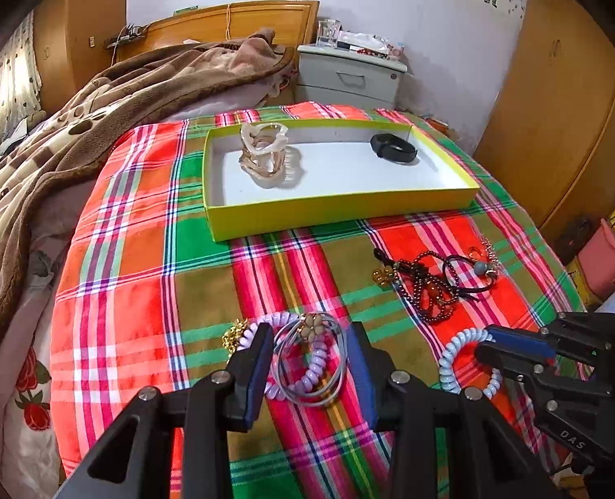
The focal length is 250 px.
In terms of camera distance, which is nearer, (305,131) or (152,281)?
(152,281)

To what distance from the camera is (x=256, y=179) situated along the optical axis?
0.777 feet

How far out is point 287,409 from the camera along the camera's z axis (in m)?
0.118

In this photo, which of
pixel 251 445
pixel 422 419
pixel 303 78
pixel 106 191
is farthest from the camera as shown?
pixel 303 78

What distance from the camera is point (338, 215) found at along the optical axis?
0.662ft

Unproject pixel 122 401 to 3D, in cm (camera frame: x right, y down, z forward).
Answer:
(-11.4, 9.0, 9.9)

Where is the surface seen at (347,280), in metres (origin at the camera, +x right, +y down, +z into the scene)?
(0.029, 0.022, 0.175)

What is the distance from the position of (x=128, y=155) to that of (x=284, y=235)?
27.4 cm

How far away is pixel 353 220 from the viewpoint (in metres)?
0.217

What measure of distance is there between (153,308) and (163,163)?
0.194 metres

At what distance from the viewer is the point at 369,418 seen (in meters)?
0.065

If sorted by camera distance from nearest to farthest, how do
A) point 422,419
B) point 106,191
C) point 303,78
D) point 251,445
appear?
point 422,419, point 251,445, point 106,191, point 303,78

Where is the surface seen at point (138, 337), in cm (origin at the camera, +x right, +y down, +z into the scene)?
(-11.0, 5.5, 12.8)

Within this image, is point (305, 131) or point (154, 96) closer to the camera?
point (305, 131)

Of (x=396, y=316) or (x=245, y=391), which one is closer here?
(x=245, y=391)

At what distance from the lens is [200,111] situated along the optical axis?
18.27 inches

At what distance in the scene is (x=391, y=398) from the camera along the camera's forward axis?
0.068 meters

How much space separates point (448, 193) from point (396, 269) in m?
0.119

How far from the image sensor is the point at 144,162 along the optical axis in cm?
24.6

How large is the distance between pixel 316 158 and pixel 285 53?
2.670 feet

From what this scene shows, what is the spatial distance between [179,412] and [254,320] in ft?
0.294

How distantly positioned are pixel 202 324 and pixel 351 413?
10.5 centimetres

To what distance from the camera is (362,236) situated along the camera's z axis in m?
0.200
